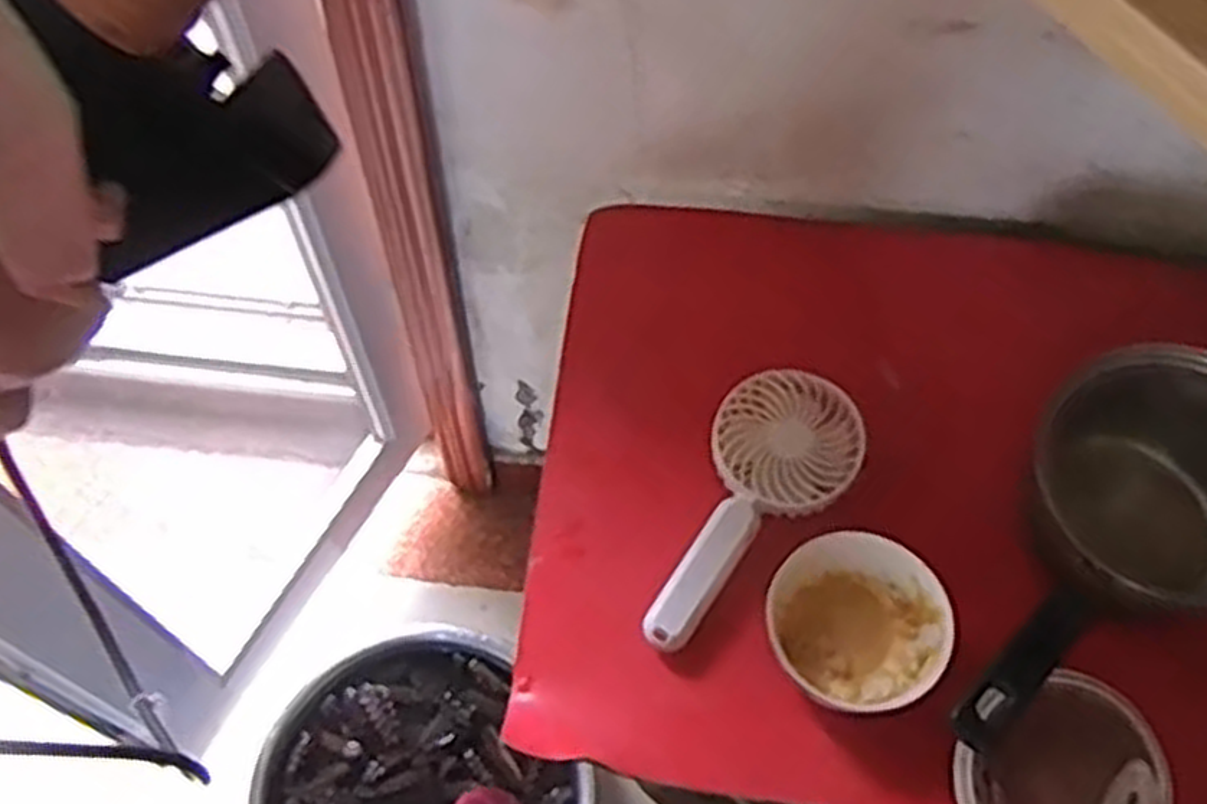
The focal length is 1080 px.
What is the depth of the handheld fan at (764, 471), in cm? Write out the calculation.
Edges: (642, 632), (864, 419)
Physical span ≈ 20.5 cm
Span in the image = sqrt((864 - 642)^2 + (632 - 419)^2) = 308 px
Depth = focal length * physical span / span in the image = 1080 * 20.5 / 308 = 71.9 cm
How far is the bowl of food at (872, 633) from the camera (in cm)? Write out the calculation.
Edges: (765, 619), (955, 619)
Physical span ≈ 11.9 cm
Span in the image = 955 - 765 = 190 px
Depth = focal length * physical span / span in the image = 1080 * 11.9 / 190 = 67.6 cm
